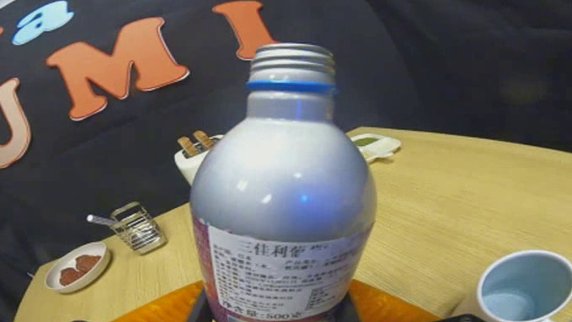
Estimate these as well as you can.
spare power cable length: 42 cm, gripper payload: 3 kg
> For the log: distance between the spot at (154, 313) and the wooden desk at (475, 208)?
329 mm.
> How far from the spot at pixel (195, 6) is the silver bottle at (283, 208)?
652 mm.
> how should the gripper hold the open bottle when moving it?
Keep it upright and grip it gently around the body so nothing spills and it doesn't get dented.
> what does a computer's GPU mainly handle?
graphics and parallel computation
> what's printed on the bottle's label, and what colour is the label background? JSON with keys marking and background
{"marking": "Chinese text", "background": "white"}
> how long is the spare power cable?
42 cm
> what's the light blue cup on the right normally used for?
holding drinks
